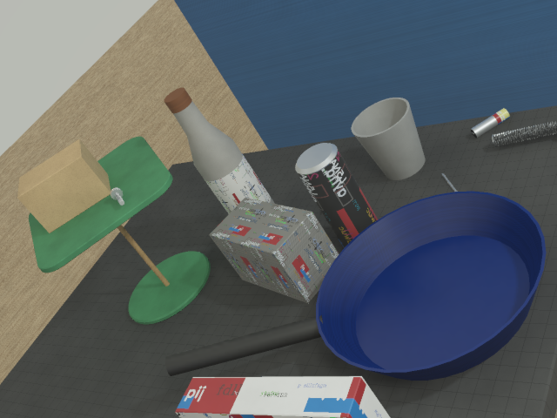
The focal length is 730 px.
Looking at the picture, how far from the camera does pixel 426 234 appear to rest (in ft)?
2.680

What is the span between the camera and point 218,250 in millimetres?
1037

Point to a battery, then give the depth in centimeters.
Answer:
(490,123), 92.0 centimeters

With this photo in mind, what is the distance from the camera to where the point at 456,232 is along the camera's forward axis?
80.1 cm

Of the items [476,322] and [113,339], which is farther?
[113,339]

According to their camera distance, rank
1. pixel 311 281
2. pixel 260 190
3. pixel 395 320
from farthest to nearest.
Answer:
1. pixel 260 190
2. pixel 311 281
3. pixel 395 320

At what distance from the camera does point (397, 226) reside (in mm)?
823

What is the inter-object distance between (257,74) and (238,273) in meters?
0.597

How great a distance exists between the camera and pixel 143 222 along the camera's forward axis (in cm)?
122.1

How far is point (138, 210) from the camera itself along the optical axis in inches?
33.61

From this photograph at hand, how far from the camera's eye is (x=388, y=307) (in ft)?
2.531

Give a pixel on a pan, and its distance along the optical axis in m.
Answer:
(415, 292), 0.769 m

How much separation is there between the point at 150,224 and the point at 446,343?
2.090ft

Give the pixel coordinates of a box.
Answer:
[276,247]

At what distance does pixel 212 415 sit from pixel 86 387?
1.155 ft

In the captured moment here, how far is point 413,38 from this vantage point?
1.212m

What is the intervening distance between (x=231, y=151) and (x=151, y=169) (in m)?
0.101

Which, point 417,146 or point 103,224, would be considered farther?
point 417,146

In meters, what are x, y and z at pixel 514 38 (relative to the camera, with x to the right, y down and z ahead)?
(0.368, -0.265, 1.130)

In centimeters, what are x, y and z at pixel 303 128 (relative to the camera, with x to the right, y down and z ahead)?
(5.0, -16.3, 147.9)
